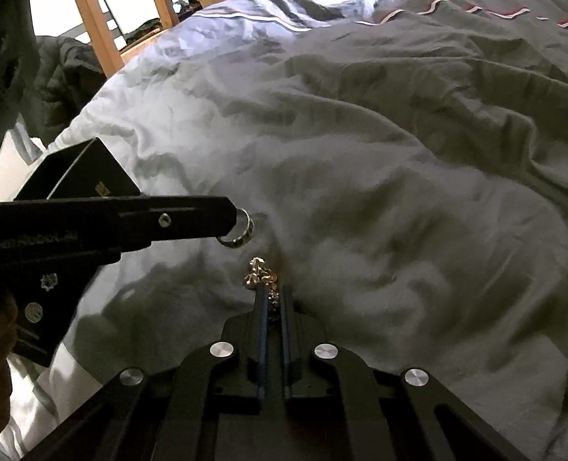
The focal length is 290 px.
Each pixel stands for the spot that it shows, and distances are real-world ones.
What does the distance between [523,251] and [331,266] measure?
0.287 feet

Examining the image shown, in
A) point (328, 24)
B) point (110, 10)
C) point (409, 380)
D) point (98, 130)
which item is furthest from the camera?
point (110, 10)

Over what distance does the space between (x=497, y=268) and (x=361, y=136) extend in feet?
0.346

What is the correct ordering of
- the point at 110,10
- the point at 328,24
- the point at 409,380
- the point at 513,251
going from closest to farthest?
the point at 409,380 → the point at 513,251 → the point at 328,24 → the point at 110,10

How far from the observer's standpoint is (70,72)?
80.5 centimetres

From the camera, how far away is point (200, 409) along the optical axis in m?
0.055

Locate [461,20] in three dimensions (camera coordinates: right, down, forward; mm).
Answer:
(200, -230, 212)

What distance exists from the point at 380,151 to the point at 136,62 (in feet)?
1.338

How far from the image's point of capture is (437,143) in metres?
0.145

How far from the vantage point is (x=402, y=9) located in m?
0.299

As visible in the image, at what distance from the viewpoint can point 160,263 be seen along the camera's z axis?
0.162 metres

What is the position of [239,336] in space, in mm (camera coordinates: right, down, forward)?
(-14, 35, 89)

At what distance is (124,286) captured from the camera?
0.519 feet

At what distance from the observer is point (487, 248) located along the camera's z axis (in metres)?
0.099

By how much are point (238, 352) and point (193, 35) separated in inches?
18.52

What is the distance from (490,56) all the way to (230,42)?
0.351m

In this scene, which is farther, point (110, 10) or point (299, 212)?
point (110, 10)

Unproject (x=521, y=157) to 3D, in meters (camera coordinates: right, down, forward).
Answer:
(0.131, -0.039, 0.116)

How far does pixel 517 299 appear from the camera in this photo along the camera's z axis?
0.083 m

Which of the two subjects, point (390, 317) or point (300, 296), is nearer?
point (390, 317)

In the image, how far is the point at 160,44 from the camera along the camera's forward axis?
367 millimetres

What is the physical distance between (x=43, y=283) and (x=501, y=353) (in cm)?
25.4

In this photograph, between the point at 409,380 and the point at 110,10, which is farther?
the point at 110,10
